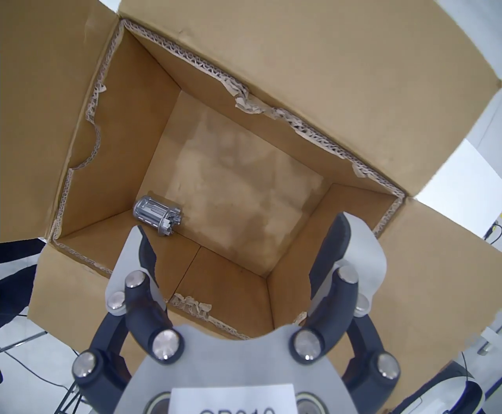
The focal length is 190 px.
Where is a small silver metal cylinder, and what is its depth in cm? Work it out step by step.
Pixel: (158, 216)
Edge pixels: (138, 200), (175, 225)
Size in pixels = √((175 - 138)² + (225 - 200)²) = 45 px
Actual size ≈ 7.1 cm
Distance = focal length × actual size / size in pixels = 190 × 7.1 / 45 = 30.0 cm
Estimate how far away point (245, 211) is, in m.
0.35
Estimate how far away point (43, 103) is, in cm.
14.8
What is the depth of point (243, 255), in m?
0.37
